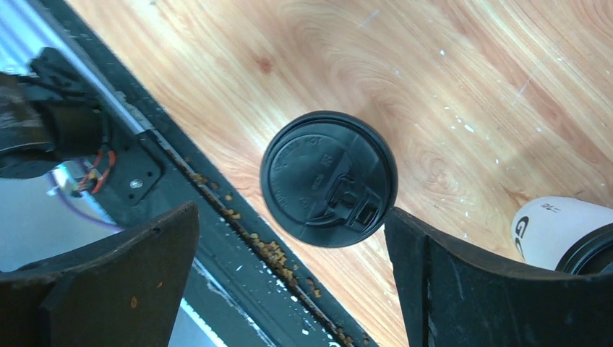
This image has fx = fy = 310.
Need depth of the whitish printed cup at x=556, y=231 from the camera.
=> 20 cm
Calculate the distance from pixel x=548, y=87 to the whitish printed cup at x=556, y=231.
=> 12 cm
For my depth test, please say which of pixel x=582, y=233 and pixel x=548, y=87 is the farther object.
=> pixel x=548, y=87
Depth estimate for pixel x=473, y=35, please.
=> 26 cm
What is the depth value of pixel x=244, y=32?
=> 30 cm
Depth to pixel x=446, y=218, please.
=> 29 cm
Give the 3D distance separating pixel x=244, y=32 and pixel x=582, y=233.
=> 31 cm
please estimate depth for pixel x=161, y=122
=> 37 cm
